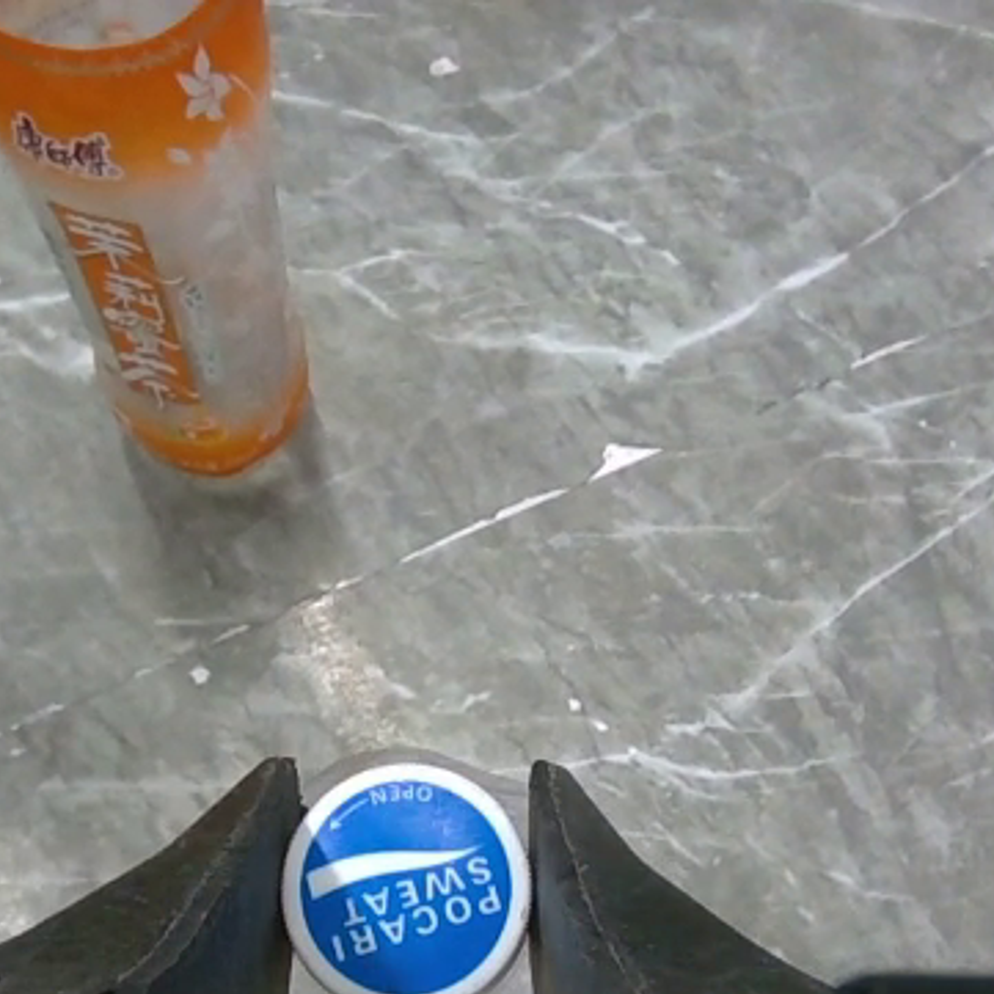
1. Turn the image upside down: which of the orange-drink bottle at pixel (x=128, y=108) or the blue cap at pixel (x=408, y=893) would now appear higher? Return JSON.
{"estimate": "the blue cap"}
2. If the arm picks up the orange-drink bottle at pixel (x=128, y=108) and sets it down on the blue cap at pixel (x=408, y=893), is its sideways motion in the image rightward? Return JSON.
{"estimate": "yes"}
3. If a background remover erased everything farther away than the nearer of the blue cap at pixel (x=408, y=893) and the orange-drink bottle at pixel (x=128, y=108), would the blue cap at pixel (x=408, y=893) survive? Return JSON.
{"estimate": "yes"}
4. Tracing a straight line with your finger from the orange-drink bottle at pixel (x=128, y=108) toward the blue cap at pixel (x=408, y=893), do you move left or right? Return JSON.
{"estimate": "right"}
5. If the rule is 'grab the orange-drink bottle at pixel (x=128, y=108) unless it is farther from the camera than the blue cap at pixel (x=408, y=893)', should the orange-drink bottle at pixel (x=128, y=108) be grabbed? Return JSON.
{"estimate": "no"}
